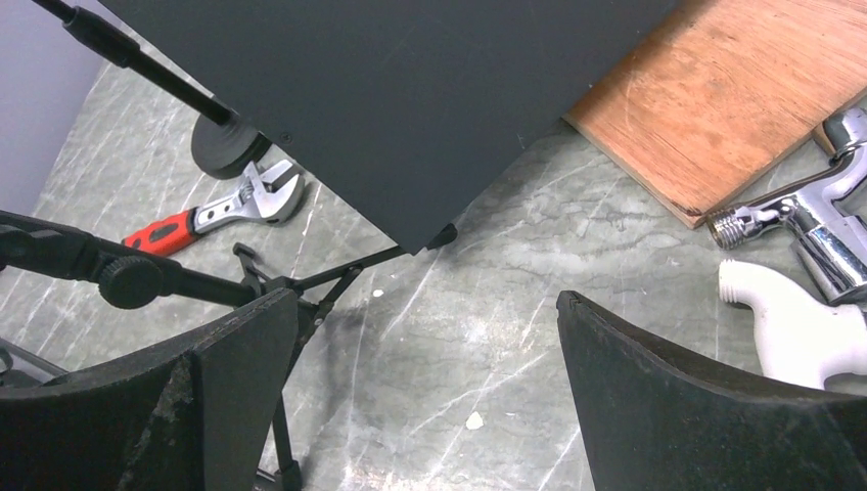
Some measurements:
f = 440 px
If grasping right here misses the red handle at <167, 235>, was the gripper too far to the left or right in the camera view? Right
Of the chrome tap at <802, 209> and the red handle at <167, 235>, is the chrome tap at <802, 209> the one that isn't nearer the camera? No
Would a hand coming straight in from the right edge of the frame pass the white fitting at <811, 335>'s horizontal position before reaching the red handle at <167, 235>'s? Yes
Which thirds line would the white fitting at <811, 335> have to cross the centre of the frame to reach: right or left? Left
At a constant speed, which of the chrome tap at <802, 209> or the red handle at <167, 235> would the camera reach sooner if heading straight for it? The chrome tap
Once the photo is flipped top to bottom, which side of the frame holds the chrome tap at <802, 209>, left or right? Right
